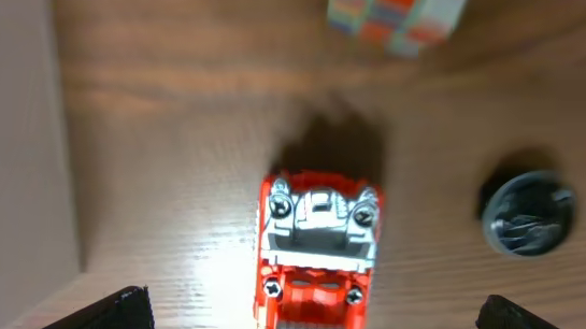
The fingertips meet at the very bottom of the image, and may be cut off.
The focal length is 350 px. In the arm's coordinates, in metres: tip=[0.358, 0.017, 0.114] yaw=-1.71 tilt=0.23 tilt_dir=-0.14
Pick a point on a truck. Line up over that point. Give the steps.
Truck: pixel (315, 269)
Spot straight below the gripper: (312, 234)
Offset right in the image ≈ 0.001 m
Offset up in the image ≈ -0.016 m
Image right, in the arm's axes = (cos(yaw), sin(yaw)) = (cos(-1.71), sin(-1.71)) = (-0.139, -0.990)
Image up, in the arm's axes = (-sin(yaw), cos(yaw)) = (0.990, -0.139)
Move = offset right * image right + offset up * image up = 0.001 * (-0.139, -0.990) + (-0.016) * (0.990, -0.139) = (-0.016, 0.001) m
Target = tip + move = (0.358, 0.017) + (-0.016, 0.001) = (0.342, 0.018) m
Length of the move = sqrt((-0.016)^2 + 0.001^2) = 0.016 m
Lined up before the move (within 0.02 m)? 0.016 < 0.02, so yes
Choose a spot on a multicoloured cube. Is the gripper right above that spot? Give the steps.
Multicoloured cube: pixel (400, 19)
Spot straight below the gripper: (312, 234)
Offset right in the image ≈ 0.037 m
Offset up in the image ≈ 0.096 m
Image right, in the arm's axes = (cos(yaw), sin(yaw)) = (cos(-1.71), sin(-1.71)) = (-0.139, -0.990)
Image up, in the arm's axes = (-sin(yaw), cos(yaw)) = (0.990, -0.139)
Move = offset right * image right + offset up * image up = 0.037 * (-0.139, -0.990) + 0.096 * (0.990, -0.139) = (0.090, -0.050) m
Target = tip + move = (0.358, 0.017) + (0.090, -0.050) = (0.448, -0.033) m
Length of the move = sqrt(0.090^2 + (-0.050)^2) = 0.103 m
Lined up (within 0.02 m)? 0.103 >= 0.02, so no
